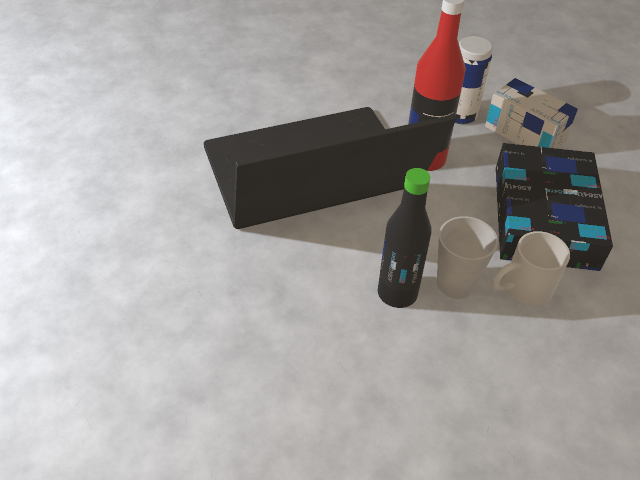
> Estimate the distance from the camera to the box at (552, 202). No need to be exact.
Approximately 1.05 meters
> Is the bottle at (440, 76) out past 1.3 meters from the camera? (Y/N)
N
> What is the depth value of the spot at pixel (586, 226)? No need to be exact.
Approximately 1.01 meters
> Can you tell how far the cup at (467, 244) is from the camera? No need to be exact.
Approximately 0.99 meters
> what is distance of the spot at pixel (263, 207) to the camera
No need to be exact.
Approximately 1.03 meters
> Let me know the depth of the spot at pixel (476, 118). No need to be exact.
Approximately 1.26 meters
